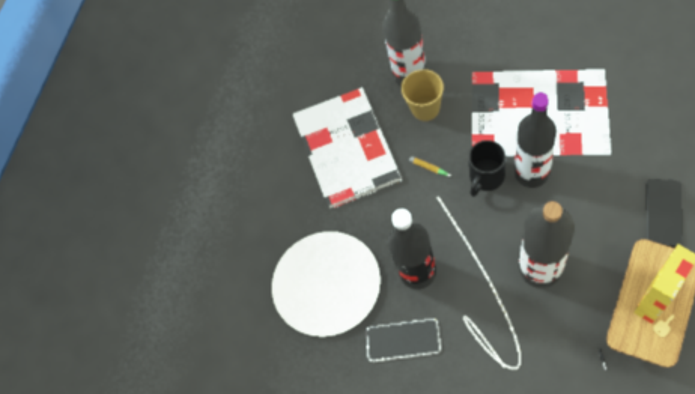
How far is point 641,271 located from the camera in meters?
1.359

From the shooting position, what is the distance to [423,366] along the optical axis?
143.0cm

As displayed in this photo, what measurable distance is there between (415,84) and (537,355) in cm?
63.5

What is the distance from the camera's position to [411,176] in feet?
5.230

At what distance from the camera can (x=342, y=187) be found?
1592mm

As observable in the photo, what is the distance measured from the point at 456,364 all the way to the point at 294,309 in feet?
1.131

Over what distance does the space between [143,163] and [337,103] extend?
445 millimetres

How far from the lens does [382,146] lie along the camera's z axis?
63.52 inches

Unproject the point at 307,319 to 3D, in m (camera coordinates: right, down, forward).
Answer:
(-0.078, 0.245, 1.499)

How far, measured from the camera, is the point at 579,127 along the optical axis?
5.149 ft

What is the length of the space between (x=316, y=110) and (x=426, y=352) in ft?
1.946

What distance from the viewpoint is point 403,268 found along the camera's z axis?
137.4cm

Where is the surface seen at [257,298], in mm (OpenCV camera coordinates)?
(-179, 207, 1547)

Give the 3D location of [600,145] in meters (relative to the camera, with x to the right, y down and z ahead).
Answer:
(0.543, -0.114, 1.544)

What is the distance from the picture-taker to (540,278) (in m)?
1.389

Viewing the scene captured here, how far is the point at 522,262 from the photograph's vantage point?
1.387m
